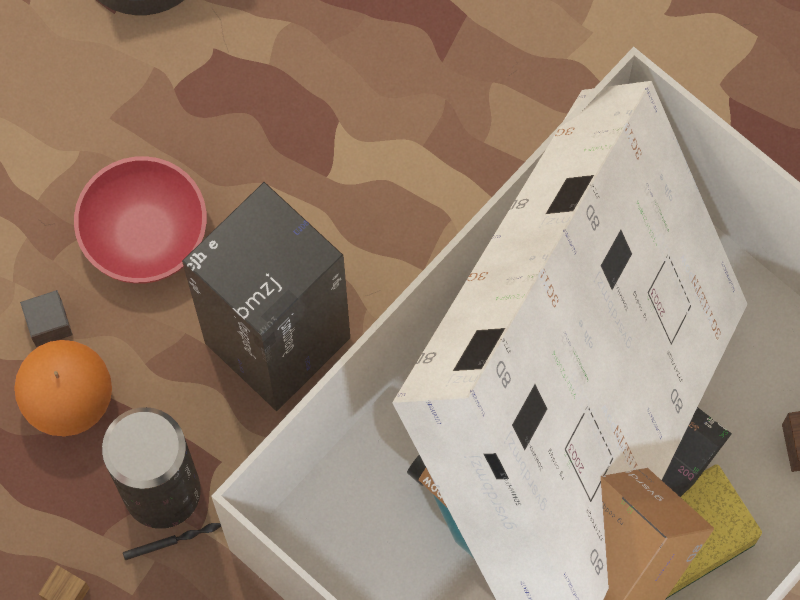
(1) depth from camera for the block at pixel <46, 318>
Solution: 1.83 m
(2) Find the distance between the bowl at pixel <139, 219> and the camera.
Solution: 1.87 m
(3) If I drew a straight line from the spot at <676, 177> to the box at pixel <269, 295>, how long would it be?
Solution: 0.28 m
